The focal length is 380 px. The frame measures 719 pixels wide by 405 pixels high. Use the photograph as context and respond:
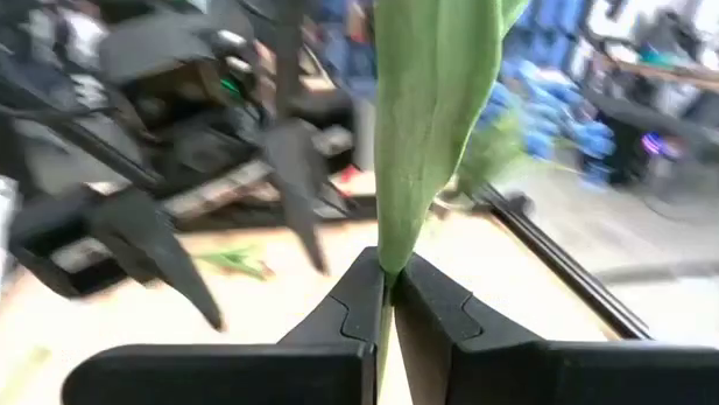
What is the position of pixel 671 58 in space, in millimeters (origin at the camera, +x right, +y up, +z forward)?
(2372, 1088, 2847)

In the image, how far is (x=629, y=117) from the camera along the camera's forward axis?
2838 millimetres

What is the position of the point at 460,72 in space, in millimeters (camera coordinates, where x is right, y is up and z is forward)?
(22, 28, 80)

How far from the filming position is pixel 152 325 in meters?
0.421

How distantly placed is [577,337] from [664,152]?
3106mm

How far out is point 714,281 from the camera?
6.442 ft

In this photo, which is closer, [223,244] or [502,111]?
[502,111]

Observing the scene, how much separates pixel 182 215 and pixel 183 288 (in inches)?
2.32

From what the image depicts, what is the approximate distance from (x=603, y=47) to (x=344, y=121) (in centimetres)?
401.9

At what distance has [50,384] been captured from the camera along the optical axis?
351 mm

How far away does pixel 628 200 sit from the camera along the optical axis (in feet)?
9.151

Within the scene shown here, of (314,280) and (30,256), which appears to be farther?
(314,280)

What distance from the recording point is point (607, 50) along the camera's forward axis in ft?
10.768

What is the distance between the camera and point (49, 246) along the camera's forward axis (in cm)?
17.4

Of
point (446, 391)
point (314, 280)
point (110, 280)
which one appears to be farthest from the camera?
point (314, 280)

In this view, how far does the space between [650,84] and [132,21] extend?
3.728 metres

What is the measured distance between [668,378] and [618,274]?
238.7 cm

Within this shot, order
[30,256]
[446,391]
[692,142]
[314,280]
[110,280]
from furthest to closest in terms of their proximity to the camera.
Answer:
[692,142] > [314,280] > [110,280] > [30,256] > [446,391]

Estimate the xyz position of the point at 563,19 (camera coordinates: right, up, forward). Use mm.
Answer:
(2024, 1816, 3722)

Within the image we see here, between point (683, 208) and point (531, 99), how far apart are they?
3.190 meters

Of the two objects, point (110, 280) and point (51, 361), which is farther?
point (51, 361)

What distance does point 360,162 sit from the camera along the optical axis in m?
0.249

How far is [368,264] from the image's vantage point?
9.1 centimetres
